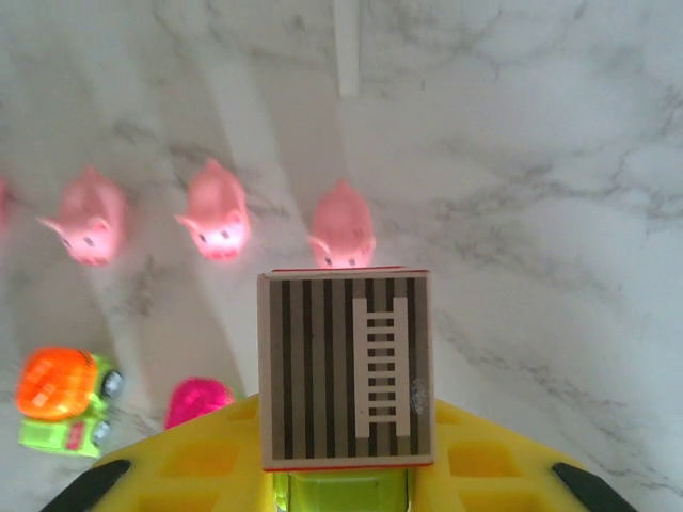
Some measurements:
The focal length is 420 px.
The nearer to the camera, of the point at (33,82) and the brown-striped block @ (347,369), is the brown-striped block @ (347,369).
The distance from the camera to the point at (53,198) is 24.3 centimetres.
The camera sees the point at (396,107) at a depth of 25.0 centimetres.
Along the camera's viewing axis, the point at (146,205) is 23.9 centimetres out.
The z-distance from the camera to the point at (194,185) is 21.5 centimetres.
